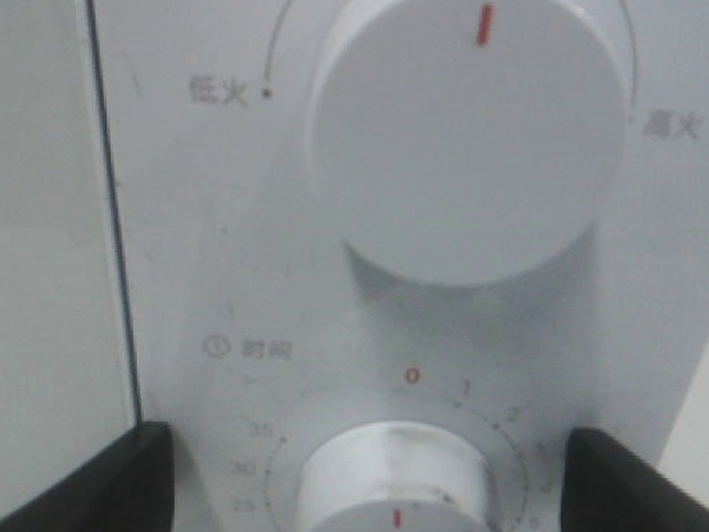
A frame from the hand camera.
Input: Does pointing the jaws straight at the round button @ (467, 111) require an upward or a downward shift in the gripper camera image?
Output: Up.
